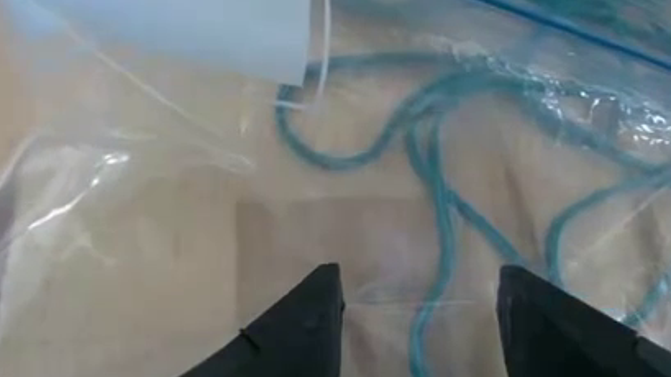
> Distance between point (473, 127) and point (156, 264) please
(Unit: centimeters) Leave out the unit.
8
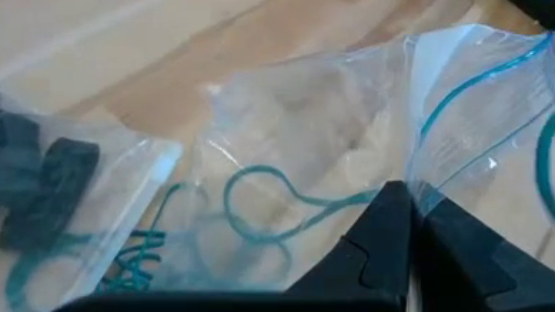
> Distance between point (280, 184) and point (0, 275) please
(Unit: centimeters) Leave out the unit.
14
